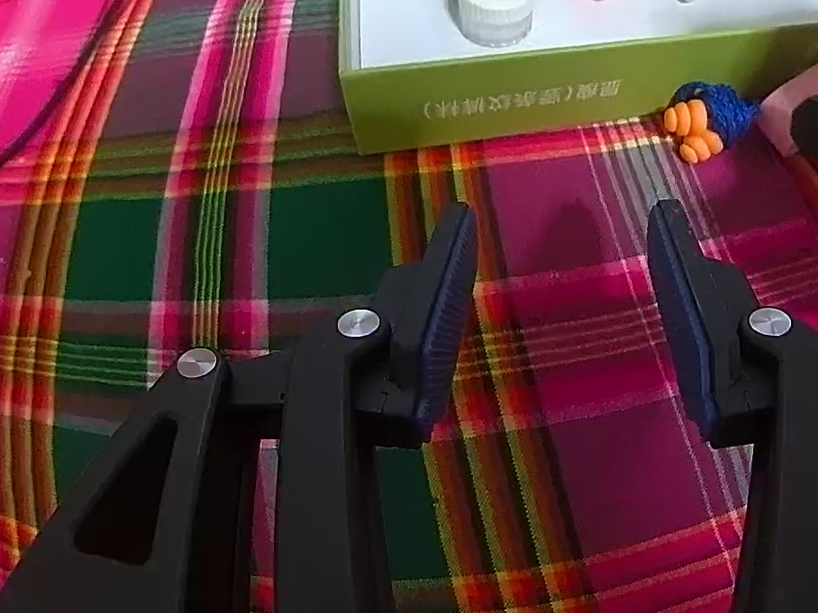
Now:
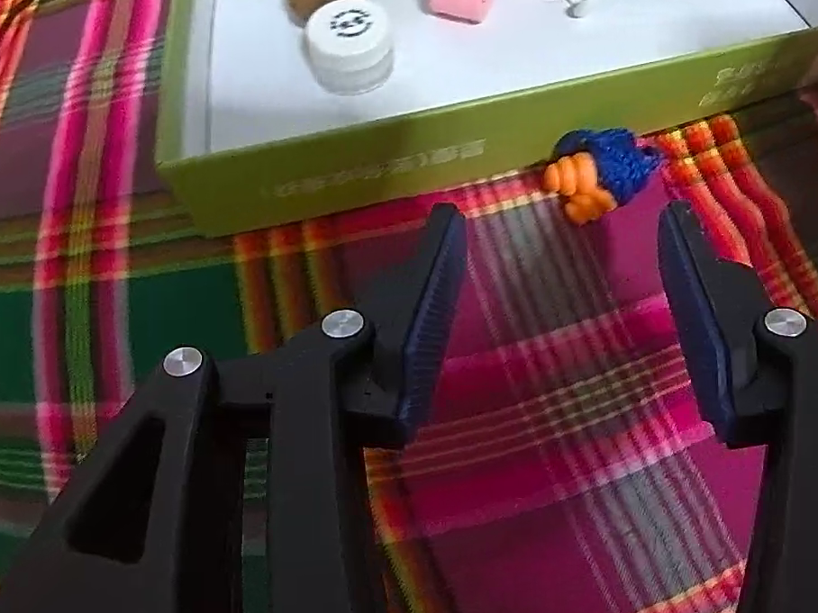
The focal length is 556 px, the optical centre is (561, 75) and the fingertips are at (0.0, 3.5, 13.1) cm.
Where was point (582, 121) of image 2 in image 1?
[699, 74]
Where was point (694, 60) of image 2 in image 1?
[789, 31]
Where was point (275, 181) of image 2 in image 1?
[440, 100]
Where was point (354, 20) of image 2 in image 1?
out of view
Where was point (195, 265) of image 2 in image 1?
[344, 179]
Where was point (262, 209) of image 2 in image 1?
[421, 128]
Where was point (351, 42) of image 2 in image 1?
out of view
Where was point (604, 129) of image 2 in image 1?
[714, 83]
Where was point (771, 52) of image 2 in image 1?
out of view
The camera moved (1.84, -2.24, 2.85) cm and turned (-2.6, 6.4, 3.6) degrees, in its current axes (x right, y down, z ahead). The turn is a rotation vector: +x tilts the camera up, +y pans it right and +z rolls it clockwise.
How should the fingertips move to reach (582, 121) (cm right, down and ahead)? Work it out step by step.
In image 1: (699, 74)
Lens distortion: small
With the camera's turn undone = (699, 74) rotated by (2.6, -6.4, -3.6) degrees = (634, 42)
Disparity in y = 42 - 121 = -79 px
Pixels from centre = 42 - 75 = -33 px
Depth = (focal length * move down - pixels from centre * move ahead) / disparity = (556 * (-2.24) - (-33) * 2.85) / (-79) = (-1245.44 - (-94.05)) / (-79) = -1151.39 / (-79) = 14.6 cm
Right of the camera = (x - centre x) * depth / focal length = (582 - 561) * 14.6 / 556 = 0.6 cm
Down from the camera = (y - centre y) * depth / focal length = (121 - 75) * 14.6 / 556 = 1.2 cm
Offset = (right, down, depth) - fingertips = (0.6, 1.2, 14.6) - (0.0, 3.5, 13.1) = (0.6, -2.3, 1.5) cm
Between the fingers? no
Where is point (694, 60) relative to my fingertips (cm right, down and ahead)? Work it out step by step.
In image 1: (789, 31)
Lens distortion: small
With the camera's turn undone = (789, 31) rotated by (2.6, -6.4, -3.6) degrees = (716, -4)
Disparity in y = -4 - 60 = -64 px
Pixels from centre = -4 - 75 = -79 px
Depth = (focal length * move down - pixels from centre * move ahead) / disparity = (556 * (-2.24) - (-79) * 2.85) / (-64) = (-1245.44 - (-225.15)) / (-64) = -1020.29 / (-64) = 15.9 cm
Right of the camera = (x - centre x) * depth / focal length = (694 - 561) * 15.9 / 556 = 3.8 cm
Down from the camera = (y - centre y) * depth / focal length = (60 - 75) * 15.9 / 556 = -0.4 cm
Offset = (right, down, depth) - fingertips = (3.8, -0.4, 15.9) - (0.0, 3.5, 13.1) = (3.8, -3.9, 2.8) cm
Between the fingers? no
